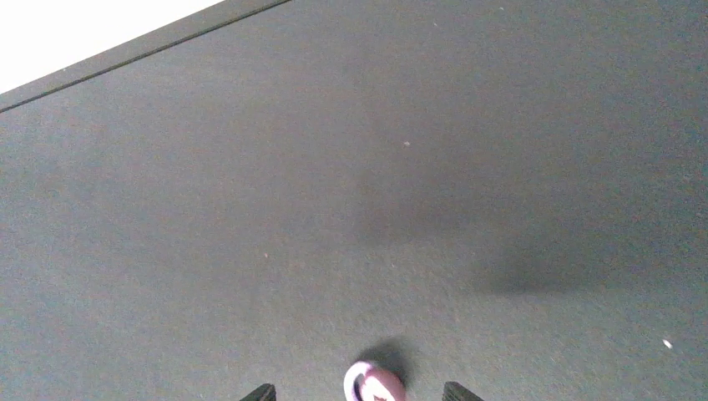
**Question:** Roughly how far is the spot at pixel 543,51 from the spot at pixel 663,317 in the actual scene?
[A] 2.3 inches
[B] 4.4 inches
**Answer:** [B] 4.4 inches

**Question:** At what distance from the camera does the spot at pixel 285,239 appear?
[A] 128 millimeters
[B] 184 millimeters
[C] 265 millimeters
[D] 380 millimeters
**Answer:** [B] 184 millimeters

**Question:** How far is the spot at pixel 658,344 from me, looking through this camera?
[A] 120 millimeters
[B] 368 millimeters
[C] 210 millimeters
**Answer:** [A] 120 millimeters

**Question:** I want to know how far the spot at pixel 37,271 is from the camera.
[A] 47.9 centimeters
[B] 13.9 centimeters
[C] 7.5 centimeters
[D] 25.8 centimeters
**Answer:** [D] 25.8 centimeters

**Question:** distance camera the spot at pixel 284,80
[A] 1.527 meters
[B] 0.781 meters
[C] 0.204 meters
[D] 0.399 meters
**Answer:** [C] 0.204 meters

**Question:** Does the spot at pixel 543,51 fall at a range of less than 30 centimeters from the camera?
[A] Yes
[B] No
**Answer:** [A] Yes

